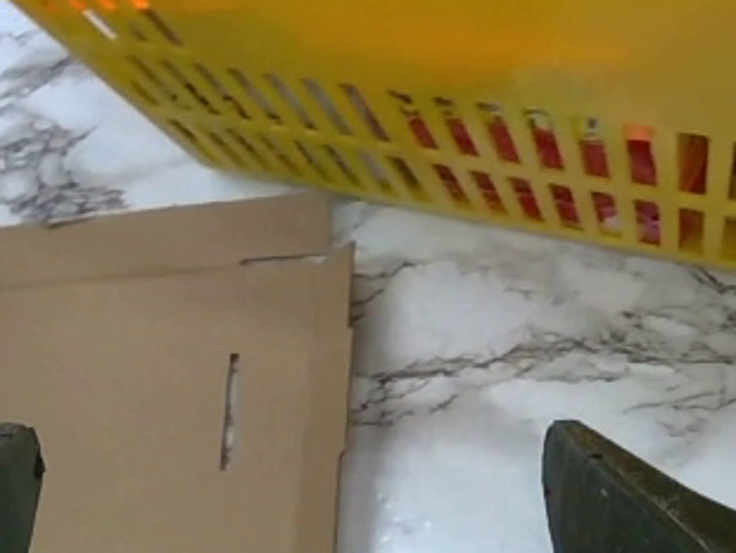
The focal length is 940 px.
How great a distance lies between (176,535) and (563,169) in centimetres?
20.7

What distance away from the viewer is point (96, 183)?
46.4 centimetres

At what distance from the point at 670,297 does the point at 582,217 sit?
0.163 ft

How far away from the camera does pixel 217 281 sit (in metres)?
0.42

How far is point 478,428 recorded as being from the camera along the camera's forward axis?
353mm

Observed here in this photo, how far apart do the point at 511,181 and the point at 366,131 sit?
54mm

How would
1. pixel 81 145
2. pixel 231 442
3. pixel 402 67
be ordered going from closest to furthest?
1. pixel 402 67
2. pixel 231 442
3. pixel 81 145

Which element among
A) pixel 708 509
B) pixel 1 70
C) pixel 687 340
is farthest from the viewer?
pixel 1 70

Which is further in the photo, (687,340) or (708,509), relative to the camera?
(687,340)

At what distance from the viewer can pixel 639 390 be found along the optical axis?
34.2cm

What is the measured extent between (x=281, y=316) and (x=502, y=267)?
9.5cm

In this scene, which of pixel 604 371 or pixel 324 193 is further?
pixel 324 193

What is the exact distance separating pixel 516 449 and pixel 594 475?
0.23 metres

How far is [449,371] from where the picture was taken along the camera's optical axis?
0.37 meters

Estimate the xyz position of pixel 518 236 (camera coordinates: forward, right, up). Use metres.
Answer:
(0.383, 0.061, 0.016)

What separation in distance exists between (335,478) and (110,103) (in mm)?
244

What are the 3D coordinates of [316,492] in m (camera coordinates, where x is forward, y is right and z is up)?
(0.359, -0.020, -0.084)

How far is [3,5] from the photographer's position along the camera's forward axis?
1.798 ft

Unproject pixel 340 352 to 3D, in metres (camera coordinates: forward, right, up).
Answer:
(0.383, -0.012, -0.031)

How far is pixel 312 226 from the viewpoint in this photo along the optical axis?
1.359 feet

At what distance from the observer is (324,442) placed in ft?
1.21

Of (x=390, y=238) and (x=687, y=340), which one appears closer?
(x=687, y=340)

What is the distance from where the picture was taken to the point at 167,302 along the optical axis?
1.377 ft
